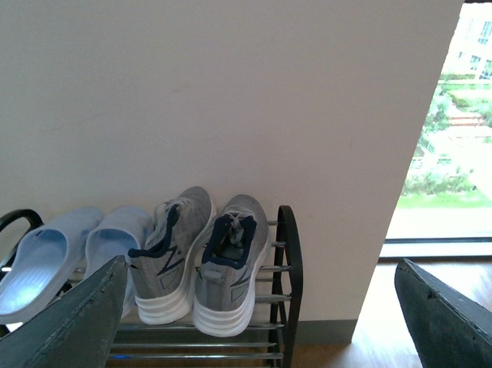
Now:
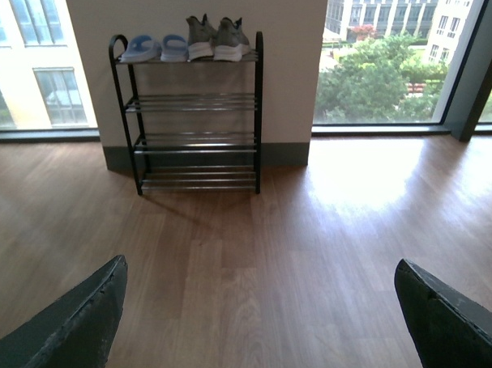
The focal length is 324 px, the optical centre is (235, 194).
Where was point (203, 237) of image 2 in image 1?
hidden
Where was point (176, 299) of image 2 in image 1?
hidden
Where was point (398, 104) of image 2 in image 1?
hidden
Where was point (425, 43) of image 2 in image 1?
hidden
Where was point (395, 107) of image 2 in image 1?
hidden
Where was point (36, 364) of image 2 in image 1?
on the gripper
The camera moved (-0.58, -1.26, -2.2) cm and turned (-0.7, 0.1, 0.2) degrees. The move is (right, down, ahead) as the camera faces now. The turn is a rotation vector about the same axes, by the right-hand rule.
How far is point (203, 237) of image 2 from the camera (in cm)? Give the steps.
Match in image 1: hidden, so can't triangulate
Estimated depth ≈ 100.2 cm
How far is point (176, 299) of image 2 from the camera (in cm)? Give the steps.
Match in image 1: hidden, so can't triangulate
Estimated depth ≈ 80.6 cm
